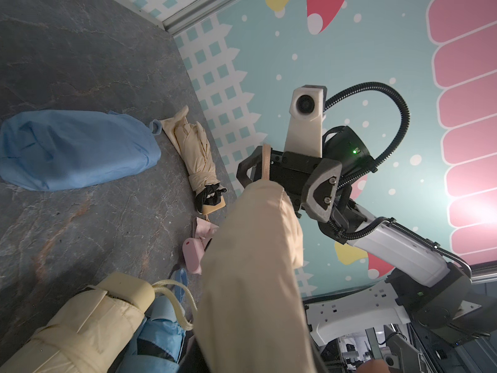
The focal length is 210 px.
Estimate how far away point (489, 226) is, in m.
0.643
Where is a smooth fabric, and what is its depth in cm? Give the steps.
Position in the image: (51, 149)
Edges: (72, 110), (72, 188)
Span in pixels = 188 - 110 = 78 px
Real span ≈ 6.5 cm
Depth = focal length * real span / span in pixels = 210 * 6.5 / 78 = 17.5 cm
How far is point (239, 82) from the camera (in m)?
0.625
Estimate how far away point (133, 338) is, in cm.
6.6
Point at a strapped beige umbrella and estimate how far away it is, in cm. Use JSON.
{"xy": [186, 135], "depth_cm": 41.4}
